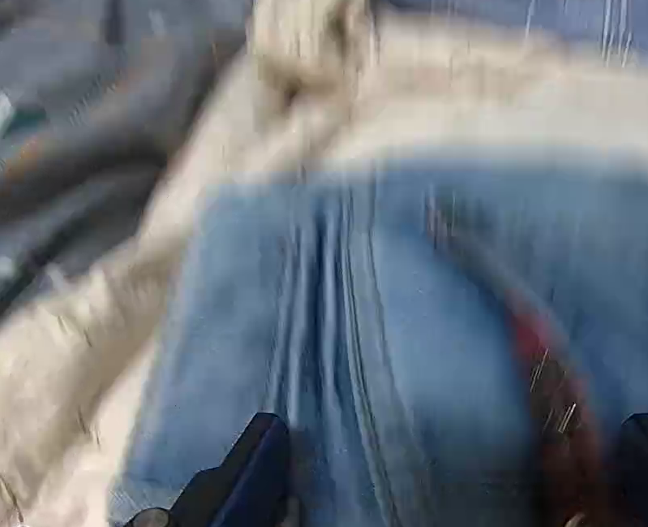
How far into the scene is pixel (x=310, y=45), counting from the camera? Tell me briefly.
About 12.5 inches.
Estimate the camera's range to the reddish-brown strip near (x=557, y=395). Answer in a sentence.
Its depth is about 4.5 inches.
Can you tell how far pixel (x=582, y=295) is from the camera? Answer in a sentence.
Pixel (x=582, y=295) sits about 5.4 inches away.
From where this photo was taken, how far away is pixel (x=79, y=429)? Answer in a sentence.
It's roughly 7.3 inches from the lens.
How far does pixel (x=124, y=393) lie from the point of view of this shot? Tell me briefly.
Close to 7.7 inches.
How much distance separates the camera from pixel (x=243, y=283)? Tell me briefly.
Roughly 6.1 inches.
